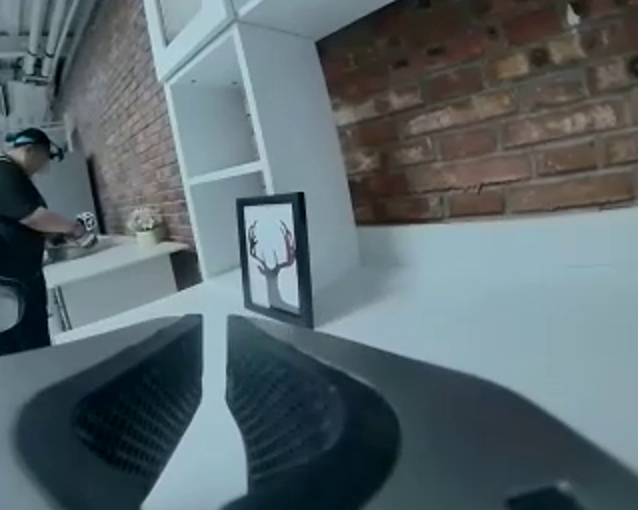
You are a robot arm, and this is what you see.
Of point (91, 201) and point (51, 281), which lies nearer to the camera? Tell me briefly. Closer: point (51, 281)
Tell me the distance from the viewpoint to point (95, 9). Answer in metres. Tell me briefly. 1.26 m or so.
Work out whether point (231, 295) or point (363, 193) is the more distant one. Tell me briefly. Point (363, 193) sits farther back.
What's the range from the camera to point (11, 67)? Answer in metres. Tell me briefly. About 1.73 m from the camera.
